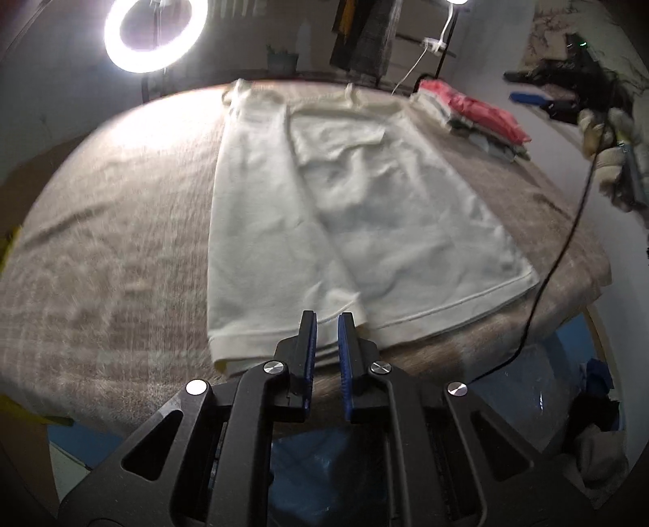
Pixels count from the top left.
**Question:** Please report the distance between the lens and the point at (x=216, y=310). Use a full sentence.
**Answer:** The camera is separated from the point at (x=216, y=310) by 134 mm.

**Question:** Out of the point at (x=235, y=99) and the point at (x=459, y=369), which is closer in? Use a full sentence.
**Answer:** Of the point at (x=235, y=99) and the point at (x=459, y=369), the shallower in depth is the point at (x=459, y=369).

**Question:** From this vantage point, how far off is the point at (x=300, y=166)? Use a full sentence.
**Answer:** The point at (x=300, y=166) has a depth from the camera of 233 mm.

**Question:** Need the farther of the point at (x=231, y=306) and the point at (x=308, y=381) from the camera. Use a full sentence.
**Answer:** Comparing how far the point at (x=231, y=306) and the point at (x=308, y=381) are from the camera, the farther is the point at (x=231, y=306).

